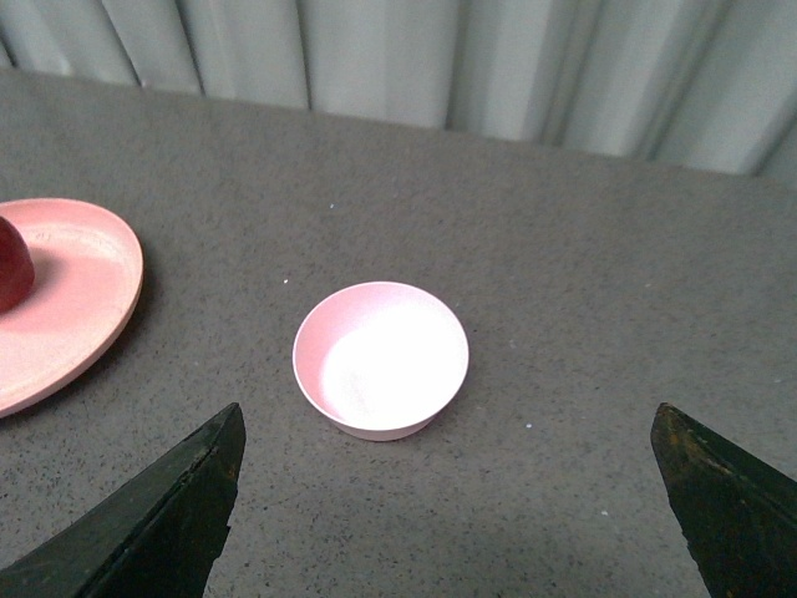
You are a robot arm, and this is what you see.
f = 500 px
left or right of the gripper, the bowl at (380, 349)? For the bowl at (380, 349), it's left.
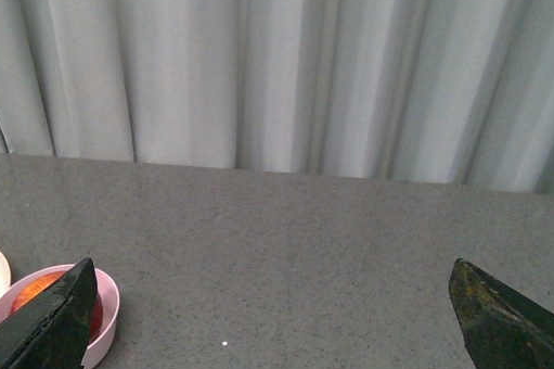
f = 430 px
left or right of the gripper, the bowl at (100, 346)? For the bowl at (100, 346), it's left.
